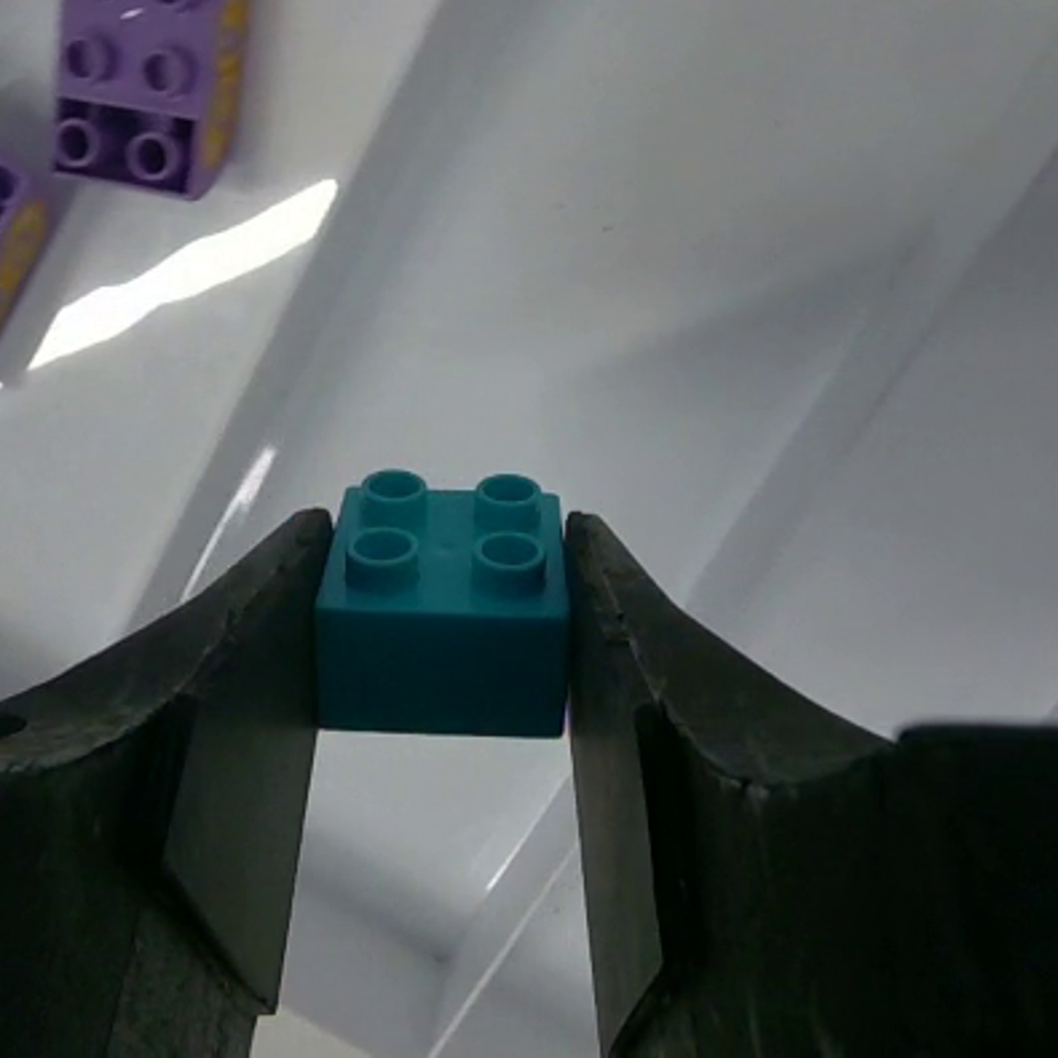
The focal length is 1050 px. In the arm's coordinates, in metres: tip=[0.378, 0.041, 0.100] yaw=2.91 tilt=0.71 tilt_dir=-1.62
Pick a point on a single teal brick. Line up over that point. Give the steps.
Single teal brick: at (443, 603)
Spot straight below the gripper: (446, 540)
Error right in the picture: about 0.003 m
Error up in the picture: about -0.001 m
Picture right, in the arm's axes = (cos(yaw), sin(yaw)) = (cos(2.91), sin(2.91)) = (-0.973, 0.230)
Picture up, in the arm's axes = (-sin(yaw), cos(yaw)) = (-0.230, -0.973)
Move = error right * picture right + error up * picture up = 0.003 * (-0.973, 0.230) + (-0.001) * (-0.230, -0.973) = (-0.003, 0.002) m
New position = tip + move = (0.378, 0.041) + (-0.003, 0.002) = (0.375, 0.043) m
Length of the move = sqrt((-0.003)^2 + 0.002^2) = 0.004 m
Already lined up (within 0.02 m)? 0.004 < 0.02, so yes
